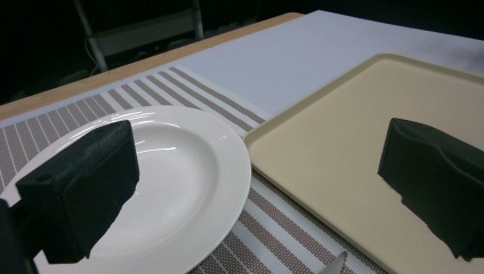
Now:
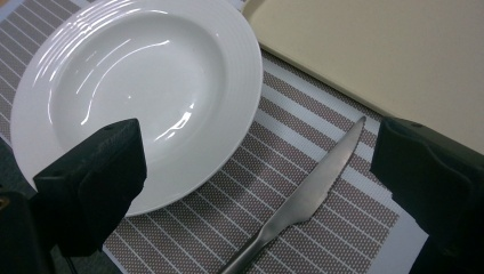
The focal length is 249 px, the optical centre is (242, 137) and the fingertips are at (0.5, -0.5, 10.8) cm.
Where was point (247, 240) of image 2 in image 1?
out of view
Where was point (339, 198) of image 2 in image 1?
out of view
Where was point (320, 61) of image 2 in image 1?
[305, 190]
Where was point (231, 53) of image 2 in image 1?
[225, 167]
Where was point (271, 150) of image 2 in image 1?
[244, 269]
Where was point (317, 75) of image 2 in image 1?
[301, 202]
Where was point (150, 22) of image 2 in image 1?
[164, 131]
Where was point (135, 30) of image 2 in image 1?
[151, 135]
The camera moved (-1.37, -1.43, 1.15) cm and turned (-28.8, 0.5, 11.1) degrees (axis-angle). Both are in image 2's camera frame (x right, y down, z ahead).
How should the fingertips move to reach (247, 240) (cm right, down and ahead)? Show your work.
Same point in image 1: out of view, so can't triangulate
Depth: about 18.2 cm
Right of the camera = (x - centre x) * depth / focal length = (247 - 242) * 18.2 / 249 = 0.4 cm
Down from the camera = (y - centre y) * depth / focal length = (240 - 137) * 18.2 / 249 = 7.5 cm
Offset = (right, down, depth) - fingertips = (0.4, 7.5, 18.2) - (0.5, -0.5, 10.8) = (-0.1, 8.0, 7.4) cm
Would closing now pinch that exact spot? no
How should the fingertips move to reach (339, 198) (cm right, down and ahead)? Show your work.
Same point in image 1: out of view, so can't triangulate
Depth: about 18.6 cm
Right of the camera = (x - centre x) * depth / focal length = (339 - 242) * 18.6 / 249 = 7.2 cm
Down from the camera = (y - centre y) * depth / focal length = (198 - 137) * 18.6 / 249 = 4.6 cm
Offset = (right, down, depth) - fingertips = (7.2, 4.6, 18.6) - (0.5, -0.5, 10.8) = (6.7, 5.1, 7.8) cm
Would closing now pinch that exact spot? no
